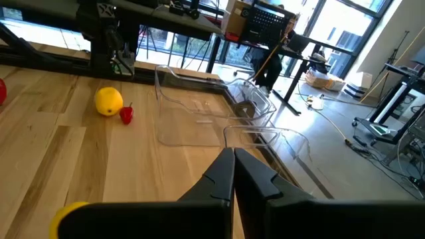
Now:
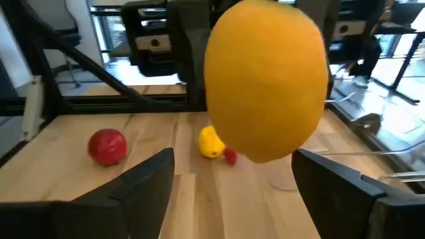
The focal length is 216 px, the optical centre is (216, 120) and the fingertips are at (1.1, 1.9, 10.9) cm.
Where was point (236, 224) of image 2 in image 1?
[119, 165]
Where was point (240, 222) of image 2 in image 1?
[123, 164]
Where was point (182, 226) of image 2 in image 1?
[65, 164]
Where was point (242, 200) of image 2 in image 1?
[129, 150]
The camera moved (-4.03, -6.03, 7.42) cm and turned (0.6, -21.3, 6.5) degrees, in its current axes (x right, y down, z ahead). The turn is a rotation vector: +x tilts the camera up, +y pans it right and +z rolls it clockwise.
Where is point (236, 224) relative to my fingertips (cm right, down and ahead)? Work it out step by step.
Same point in image 1: (119, 165)
Lens distortion: small
Corrected for the turn = (119, 165) rotated by (-0.6, 21.3, -6.5) degrees = (210, 169)
Shift in y = 169 − 224 = -55 px
Pixels from centre = 169 − 120 = 49 px
Depth = (focal length × move down − pixels from centre × move ahead) ÷ shift = (216 × (-6.03) − 49 × 7.42) ÷ (-55) = (-1302.48 − 363.58) ÷ (-55) = -1666.06 ÷ (-55) = 30.3 cm
Right of the camera = (x − centre x) × depth ÷ focal length = (236 − 216) × 30.3 ÷ 216 = 2.8 cm
Down from the camera = (y − centre y) × depth ÷ focal length = (224 − 120) × 30.3 ÷ 216 = 14.6 cm
Offset = (right, down, depth) − fingertips = (2.8, 14.6, 30.3) − (1.1, 1.9, 10.9) = (1.7, 12.7, 19.4) cm
Between the fingers? no
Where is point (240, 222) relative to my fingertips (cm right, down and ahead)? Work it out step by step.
Same point in image 1: (123, 164)
Lens distortion: small
Corrected for the turn = (123, 164) rotated by (-0.6, 21.3, -6.5) degrees = (213, 168)
Shift in y = 168 − 222 = -54 px
Pixels from centre = 168 − 120 = 48 px
Depth = (focal length × move down − pixels from centre × move ahead) ÷ shift = (216 × (-6.03) − 48 × 7.42) ÷ (-54) = (-1302.48 − 356.16) ÷ (-54) = -1658.64 ÷ (-54) = 30.7 cm
Right of the camera = (x − centre x) × depth ÷ focal length = (240 − 216) × 30.7 ÷ 216 = 3.4 cm
Down from the camera = (y − centre y) × depth ÷ focal length = (222 − 120) × 30.7 ÷ 216 = 14.5 cm
Offset = (right, down, depth) − fingertips = (3.4, 14.5, 30.7) − (1.1, 1.9, 10.9) = (2.3, 12.6, 19.8) cm
Between the fingers? no
